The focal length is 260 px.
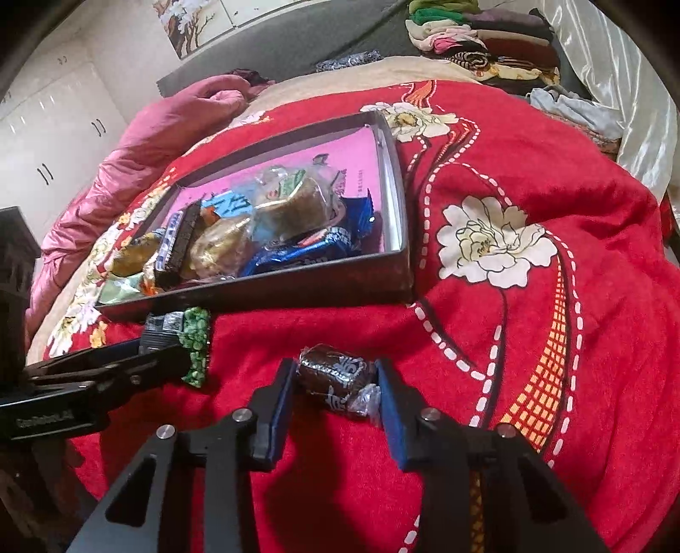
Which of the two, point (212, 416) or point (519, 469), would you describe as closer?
point (519, 469)

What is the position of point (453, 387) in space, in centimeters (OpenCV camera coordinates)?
(4.8, 3.7, 9.6)

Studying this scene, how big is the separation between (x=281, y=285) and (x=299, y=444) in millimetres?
77

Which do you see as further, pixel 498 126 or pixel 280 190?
pixel 498 126

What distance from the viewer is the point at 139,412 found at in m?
0.138

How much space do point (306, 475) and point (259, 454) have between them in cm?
4.8

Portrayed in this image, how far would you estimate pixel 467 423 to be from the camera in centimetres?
8.5

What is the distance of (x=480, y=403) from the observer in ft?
0.286

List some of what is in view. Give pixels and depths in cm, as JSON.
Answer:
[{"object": "tray", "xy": [297, 285], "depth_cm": 12.6}, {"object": "small dark wrapped candy", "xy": [335, 378], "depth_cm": 9.9}, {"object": "pack", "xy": [196, 335], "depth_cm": 14.3}, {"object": "pink quilt", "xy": [169, 123], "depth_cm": 54.1}]

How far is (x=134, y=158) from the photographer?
20.42 inches

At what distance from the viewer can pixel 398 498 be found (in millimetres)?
78

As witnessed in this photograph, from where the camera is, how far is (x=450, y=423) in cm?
6.9

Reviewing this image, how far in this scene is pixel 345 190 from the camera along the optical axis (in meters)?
0.196

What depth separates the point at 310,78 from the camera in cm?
96.8

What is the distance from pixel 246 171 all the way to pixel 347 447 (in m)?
0.316

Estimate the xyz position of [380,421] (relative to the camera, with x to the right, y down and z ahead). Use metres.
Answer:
(0.018, 0.050, 0.096)

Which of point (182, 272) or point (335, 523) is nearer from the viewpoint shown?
point (335, 523)

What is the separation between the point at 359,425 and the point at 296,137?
11.80 inches
